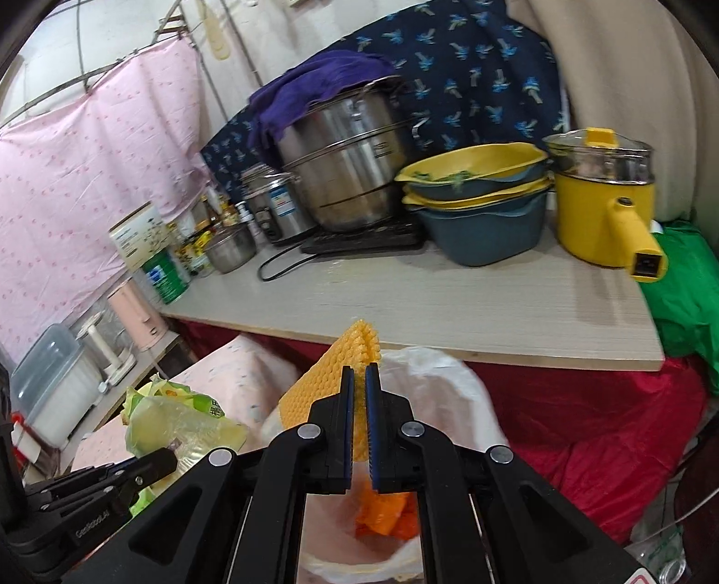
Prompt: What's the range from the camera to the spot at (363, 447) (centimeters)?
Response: The spot at (363, 447) sits about 11.8 cm away.

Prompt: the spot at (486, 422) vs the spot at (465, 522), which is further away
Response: The spot at (486, 422), I'd say.

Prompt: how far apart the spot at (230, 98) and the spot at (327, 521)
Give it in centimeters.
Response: It comes to 144.7 cm.

